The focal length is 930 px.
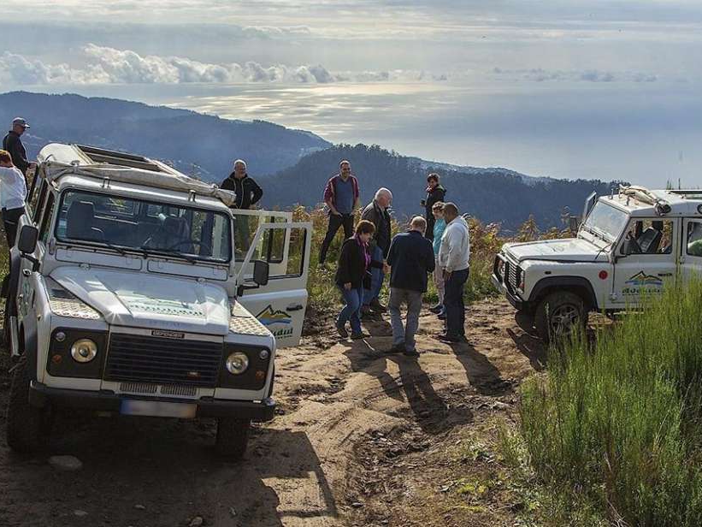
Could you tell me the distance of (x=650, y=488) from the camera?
19.7ft

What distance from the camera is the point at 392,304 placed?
11.4 m

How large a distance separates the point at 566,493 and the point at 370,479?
73.0 inches

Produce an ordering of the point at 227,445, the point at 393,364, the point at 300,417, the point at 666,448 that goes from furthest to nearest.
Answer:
the point at 393,364 → the point at 300,417 → the point at 227,445 → the point at 666,448

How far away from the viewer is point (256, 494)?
23.3 ft

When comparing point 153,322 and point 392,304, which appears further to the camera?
point 392,304

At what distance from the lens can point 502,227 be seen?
2073 cm

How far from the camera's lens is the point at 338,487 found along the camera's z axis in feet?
24.4

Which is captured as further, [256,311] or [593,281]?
[593,281]

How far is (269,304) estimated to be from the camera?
29.2 feet

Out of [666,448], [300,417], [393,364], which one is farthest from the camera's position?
[393,364]

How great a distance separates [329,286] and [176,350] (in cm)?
786

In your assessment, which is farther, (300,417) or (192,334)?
(300,417)

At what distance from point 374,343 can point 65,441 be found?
5.07 m

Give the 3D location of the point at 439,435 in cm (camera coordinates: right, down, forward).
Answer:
(83, 163, 880)

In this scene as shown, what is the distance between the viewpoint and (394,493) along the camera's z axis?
7.45 m

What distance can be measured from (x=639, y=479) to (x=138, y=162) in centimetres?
666

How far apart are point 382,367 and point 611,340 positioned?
318 cm

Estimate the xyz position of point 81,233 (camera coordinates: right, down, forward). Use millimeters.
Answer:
(-2330, -255, 8100)

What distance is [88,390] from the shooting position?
674cm

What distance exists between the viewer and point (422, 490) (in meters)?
7.41

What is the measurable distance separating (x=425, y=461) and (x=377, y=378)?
7.78 ft

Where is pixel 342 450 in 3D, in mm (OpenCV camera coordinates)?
(-75, 1651, 8237)
